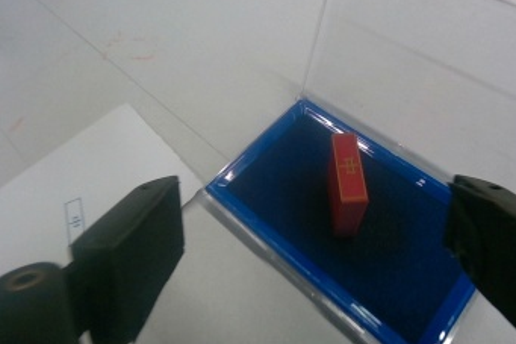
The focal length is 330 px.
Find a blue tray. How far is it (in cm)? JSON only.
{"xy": [385, 273], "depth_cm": 15.1}
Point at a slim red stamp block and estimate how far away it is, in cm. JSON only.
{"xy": [347, 187], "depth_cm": 12.7}
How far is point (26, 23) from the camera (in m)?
0.30
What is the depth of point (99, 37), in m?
0.28
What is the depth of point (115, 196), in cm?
20.0
